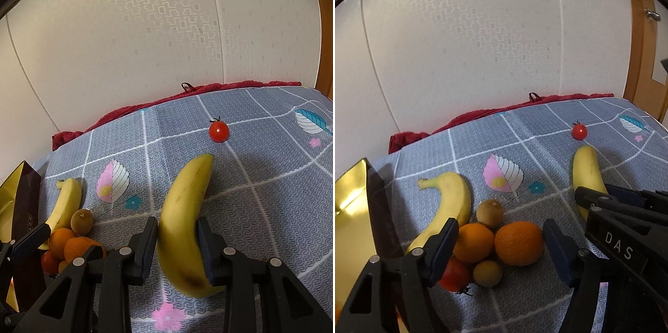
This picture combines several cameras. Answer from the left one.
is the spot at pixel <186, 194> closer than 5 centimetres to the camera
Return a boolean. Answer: false
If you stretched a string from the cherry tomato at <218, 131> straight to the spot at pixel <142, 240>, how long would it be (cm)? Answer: It comes to 14.9 centimetres.
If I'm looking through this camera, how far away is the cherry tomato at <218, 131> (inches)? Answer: It's about 7.1 inches away.
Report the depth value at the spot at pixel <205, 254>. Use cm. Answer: Roughly 7.7 centimetres from the viewpoint.
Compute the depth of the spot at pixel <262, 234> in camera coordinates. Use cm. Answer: The camera is 10.9 centimetres from the spot at pixel <262, 234>.
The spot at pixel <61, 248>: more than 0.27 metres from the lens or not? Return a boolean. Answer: false
